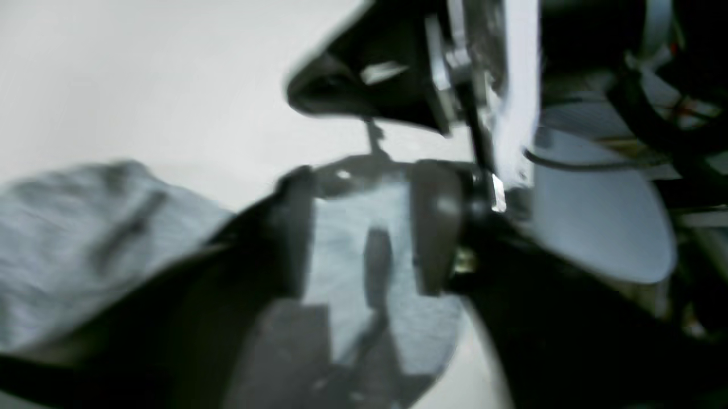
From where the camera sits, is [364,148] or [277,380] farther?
[364,148]

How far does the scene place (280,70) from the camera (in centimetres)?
28.5

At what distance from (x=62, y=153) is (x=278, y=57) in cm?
18.2

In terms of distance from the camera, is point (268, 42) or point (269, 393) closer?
point (269, 393)

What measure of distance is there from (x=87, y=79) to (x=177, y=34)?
0.080m

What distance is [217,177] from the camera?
22.9cm

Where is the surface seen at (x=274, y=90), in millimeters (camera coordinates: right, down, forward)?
(-85, -105, 275)

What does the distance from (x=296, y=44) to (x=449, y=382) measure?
325 mm

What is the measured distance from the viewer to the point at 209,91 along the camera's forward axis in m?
0.253

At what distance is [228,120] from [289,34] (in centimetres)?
12.1

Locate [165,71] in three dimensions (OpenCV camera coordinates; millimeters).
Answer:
(-166, -111, 248)

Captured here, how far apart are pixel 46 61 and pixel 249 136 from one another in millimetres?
151

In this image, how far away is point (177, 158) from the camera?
0.738 ft

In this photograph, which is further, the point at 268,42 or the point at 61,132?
the point at 268,42

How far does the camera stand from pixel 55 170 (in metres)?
0.192

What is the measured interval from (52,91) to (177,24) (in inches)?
4.34

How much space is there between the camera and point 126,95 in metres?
0.230

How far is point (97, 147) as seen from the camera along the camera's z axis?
0.690 ft

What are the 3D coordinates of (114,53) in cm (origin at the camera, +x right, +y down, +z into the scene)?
(-20.2, -12.2, 24.0)

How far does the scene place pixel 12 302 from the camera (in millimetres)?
155

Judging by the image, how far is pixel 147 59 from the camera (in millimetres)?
246
